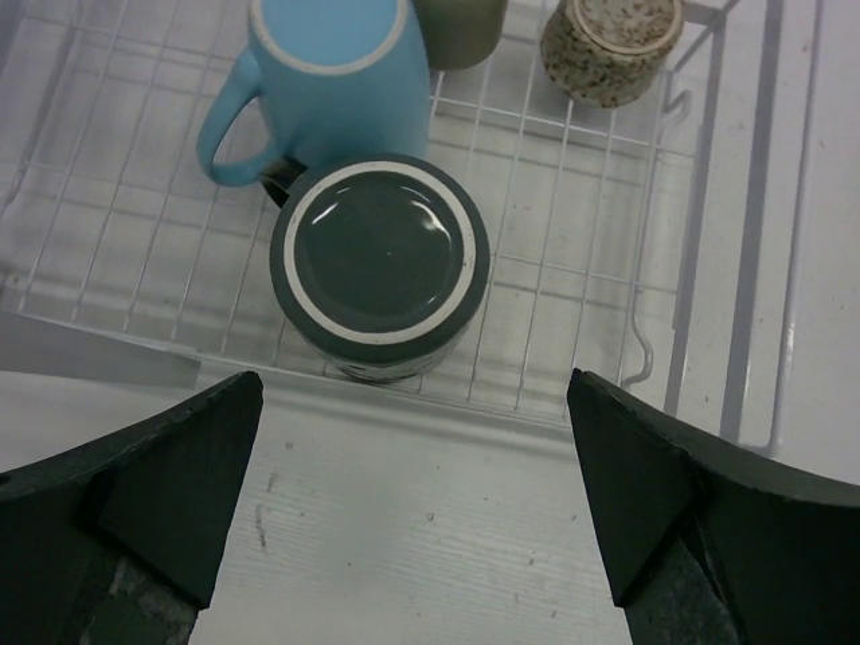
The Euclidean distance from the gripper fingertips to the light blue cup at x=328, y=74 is 126 mm.
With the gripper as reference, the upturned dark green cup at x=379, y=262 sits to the left.
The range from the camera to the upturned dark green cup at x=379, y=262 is 196 mm.
